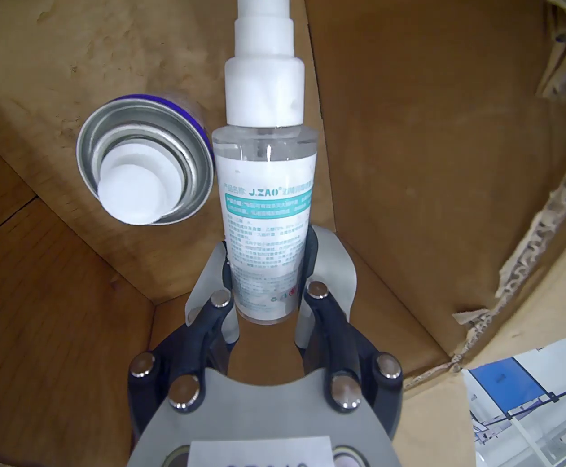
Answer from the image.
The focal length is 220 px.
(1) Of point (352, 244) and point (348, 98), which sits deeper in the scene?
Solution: point (352, 244)
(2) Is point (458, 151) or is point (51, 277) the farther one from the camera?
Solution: point (51, 277)
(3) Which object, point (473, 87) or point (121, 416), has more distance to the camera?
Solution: point (121, 416)
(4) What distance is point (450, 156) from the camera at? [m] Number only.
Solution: 0.082
